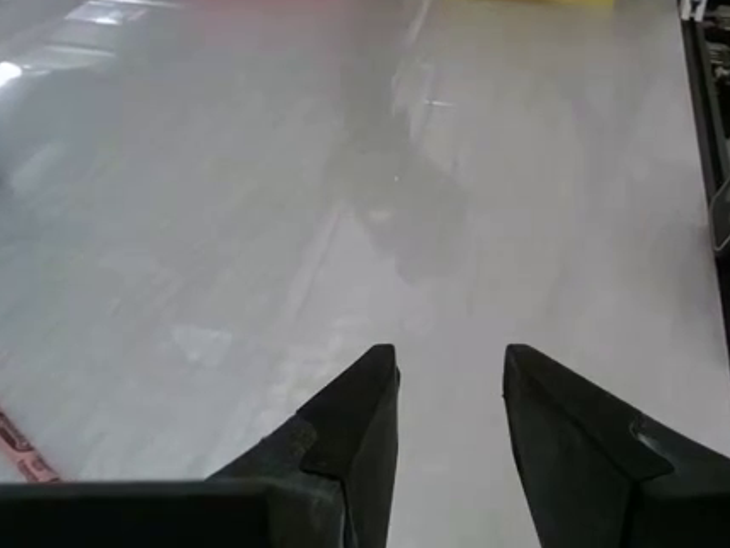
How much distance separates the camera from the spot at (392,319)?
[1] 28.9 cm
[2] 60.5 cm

[1] 28.9 cm

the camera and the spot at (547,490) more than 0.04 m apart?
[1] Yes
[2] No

[1] Yes

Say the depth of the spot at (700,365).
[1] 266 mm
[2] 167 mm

[1] 266 mm

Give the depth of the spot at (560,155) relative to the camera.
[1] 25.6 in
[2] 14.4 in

[2] 14.4 in

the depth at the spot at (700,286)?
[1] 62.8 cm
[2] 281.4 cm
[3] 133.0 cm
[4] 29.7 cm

[4] 29.7 cm

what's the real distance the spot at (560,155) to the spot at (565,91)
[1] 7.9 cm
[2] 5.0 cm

[1] 7.9 cm

